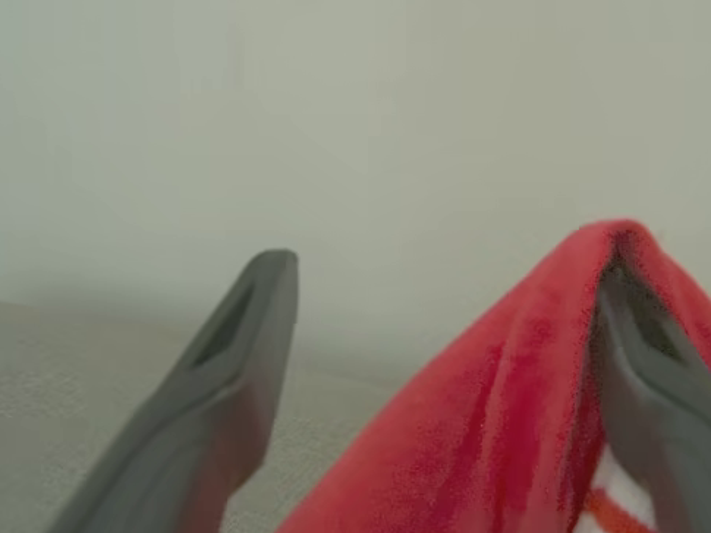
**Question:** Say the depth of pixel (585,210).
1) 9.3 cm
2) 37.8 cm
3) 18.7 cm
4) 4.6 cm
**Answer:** 2)

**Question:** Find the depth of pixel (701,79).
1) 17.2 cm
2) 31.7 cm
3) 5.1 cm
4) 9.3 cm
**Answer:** 2)

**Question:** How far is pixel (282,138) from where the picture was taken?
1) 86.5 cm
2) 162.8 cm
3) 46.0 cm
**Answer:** 3)

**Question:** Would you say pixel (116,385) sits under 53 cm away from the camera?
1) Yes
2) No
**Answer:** 1)

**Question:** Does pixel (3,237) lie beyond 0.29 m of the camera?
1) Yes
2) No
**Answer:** 1)

